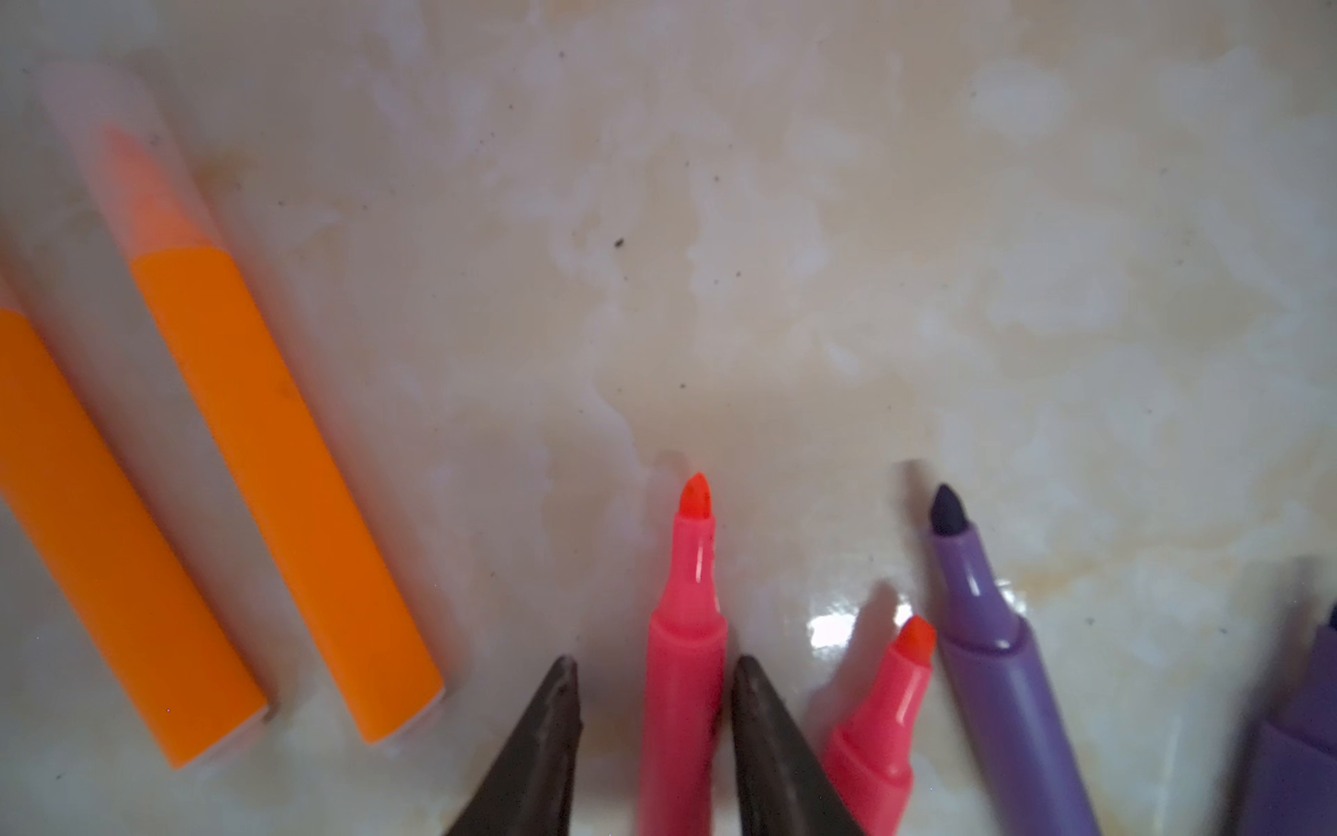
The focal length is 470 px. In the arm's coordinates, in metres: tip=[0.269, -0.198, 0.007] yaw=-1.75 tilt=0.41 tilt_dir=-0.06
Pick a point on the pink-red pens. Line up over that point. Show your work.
Pink-red pens: at (684, 687)
Spot straight below the gripper: (646, 688)
Error right in the image ≈ 0.007 m
Error up in the image ≈ 0.004 m
Image right, in the arm's axes = (cos(yaw), sin(yaw)) = (cos(-1.75), sin(-1.75)) = (-0.178, -0.984)
Image up, in the arm's axes = (-sin(yaw), cos(yaw)) = (0.984, -0.178)
Move = error right * image right + error up * image up = 0.007 * (-0.178, -0.984) + 0.004 * (0.984, -0.178) = (0.003, -0.008) m
Goal = tip + move = (0.269, -0.198) + (0.003, -0.008) = (0.272, -0.206) m
Length of the move = sqrt(0.003^2 + (-0.008)^2) = 0.009 m
Lined up before the move (within 0.02 m)? 0.009 < 0.02, so yes
